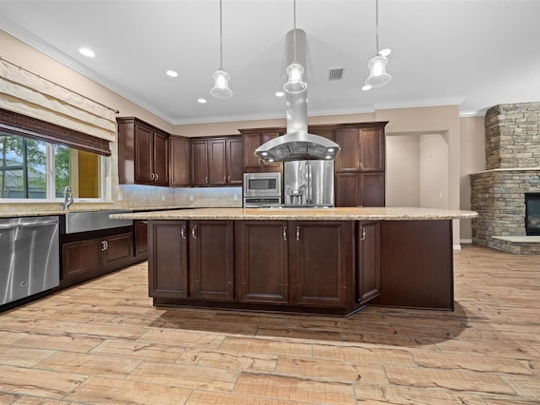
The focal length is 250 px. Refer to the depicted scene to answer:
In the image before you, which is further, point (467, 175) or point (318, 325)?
point (467, 175)

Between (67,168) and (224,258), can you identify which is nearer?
(224,258)

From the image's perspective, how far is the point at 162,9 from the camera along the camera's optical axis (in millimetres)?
2485

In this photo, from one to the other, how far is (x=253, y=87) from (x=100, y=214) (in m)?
2.95

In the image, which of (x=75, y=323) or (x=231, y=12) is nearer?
(x=75, y=323)

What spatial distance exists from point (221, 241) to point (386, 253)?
146cm

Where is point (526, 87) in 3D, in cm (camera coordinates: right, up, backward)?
(442, 198, -415)

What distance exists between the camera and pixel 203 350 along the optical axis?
168 centimetres

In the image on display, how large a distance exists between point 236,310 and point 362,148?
3652 millimetres

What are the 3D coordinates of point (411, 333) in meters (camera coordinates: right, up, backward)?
(1.04, -0.96, -1.80)

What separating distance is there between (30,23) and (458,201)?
677cm

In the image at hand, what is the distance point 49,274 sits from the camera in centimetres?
272

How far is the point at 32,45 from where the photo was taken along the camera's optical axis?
302cm

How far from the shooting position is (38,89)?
302 cm

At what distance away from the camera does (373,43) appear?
298cm

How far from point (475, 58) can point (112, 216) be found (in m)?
4.70

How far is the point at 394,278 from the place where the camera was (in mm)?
2220

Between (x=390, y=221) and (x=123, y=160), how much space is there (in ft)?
13.6

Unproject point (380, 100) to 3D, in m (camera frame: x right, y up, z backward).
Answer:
(2.14, 1.96, -4.73)

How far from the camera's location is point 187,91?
4.42 meters

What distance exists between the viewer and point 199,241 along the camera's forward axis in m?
2.22

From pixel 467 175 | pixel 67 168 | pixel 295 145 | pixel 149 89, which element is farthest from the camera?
pixel 467 175

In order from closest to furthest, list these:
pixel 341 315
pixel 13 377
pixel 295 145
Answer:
pixel 13 377 < pixel 341 315 < pixel 295 145
